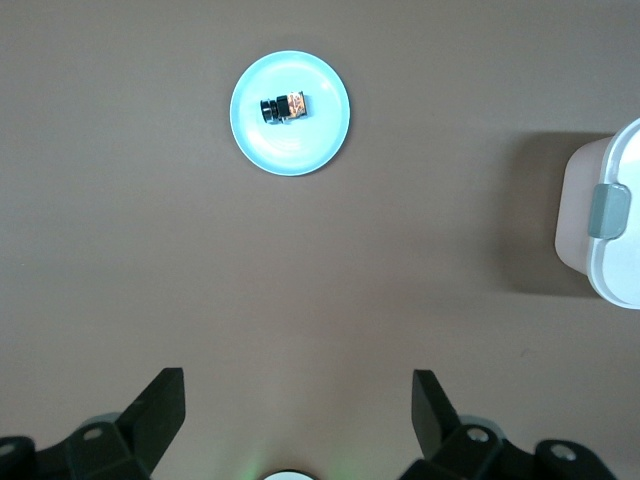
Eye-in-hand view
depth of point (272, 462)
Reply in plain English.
Estimated at 71.1cm.
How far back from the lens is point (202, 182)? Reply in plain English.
I'd estimate 63.5cm.
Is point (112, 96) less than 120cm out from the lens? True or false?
true
